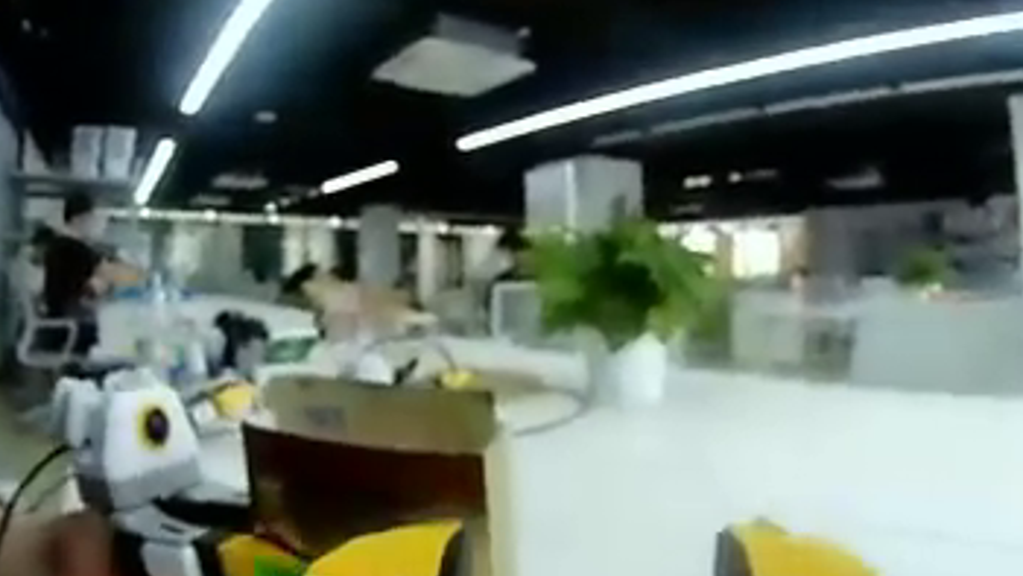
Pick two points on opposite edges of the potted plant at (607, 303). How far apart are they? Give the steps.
Real size ≈ 29.0 cm
Edges: (521, 259), (674, 338)
Apparent size = √((674 − 521)² + (338 − 259)²) = 172 px
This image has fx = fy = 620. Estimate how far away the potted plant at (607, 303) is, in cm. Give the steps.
Depth = focal length × real size / apparent size = 620 × 29.0 / 172 = 104.5 cm
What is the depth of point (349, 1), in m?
3.633
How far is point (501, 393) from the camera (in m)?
1.080
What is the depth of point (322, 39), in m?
4.087
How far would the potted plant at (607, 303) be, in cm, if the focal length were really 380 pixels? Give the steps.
Depth = focal length × real size / apparent size = 380 × 29.0 / 172 = 64.1 cm
